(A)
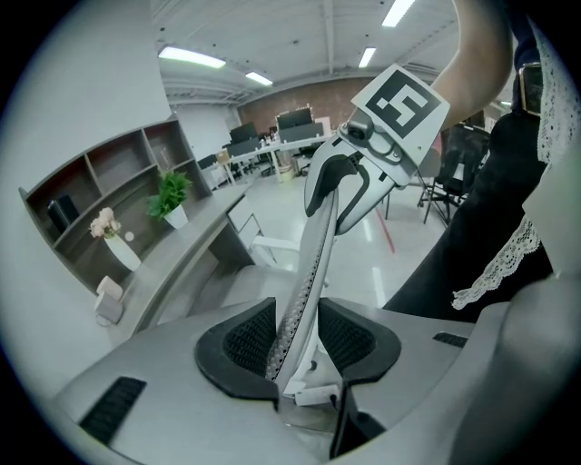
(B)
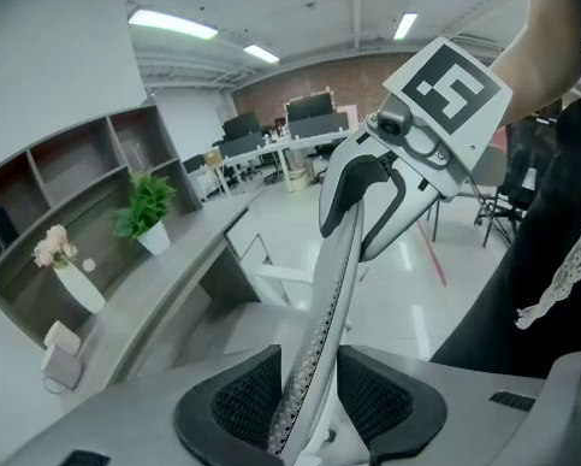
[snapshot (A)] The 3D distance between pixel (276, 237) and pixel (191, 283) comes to 0.9 m.
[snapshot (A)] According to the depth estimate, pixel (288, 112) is 2.0 m from the camera.
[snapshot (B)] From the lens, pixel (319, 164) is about 3.3 m away.
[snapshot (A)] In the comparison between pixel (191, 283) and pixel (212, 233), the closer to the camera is pixel (212, 233).
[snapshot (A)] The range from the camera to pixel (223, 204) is 0.7 m.
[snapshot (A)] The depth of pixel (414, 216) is 1.2 m.
